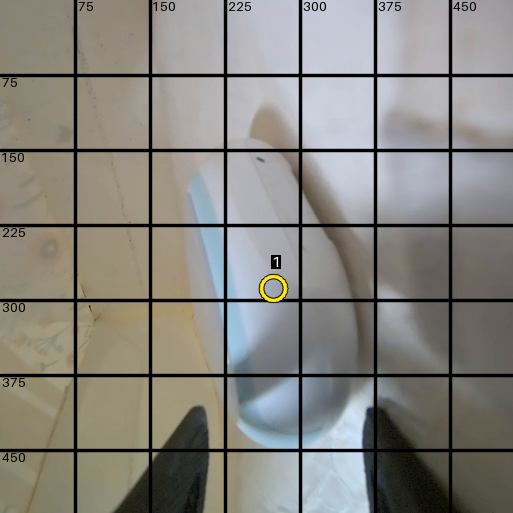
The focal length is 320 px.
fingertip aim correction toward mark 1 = Left 0 cm / up 4 cm
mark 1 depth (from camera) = 8 cm
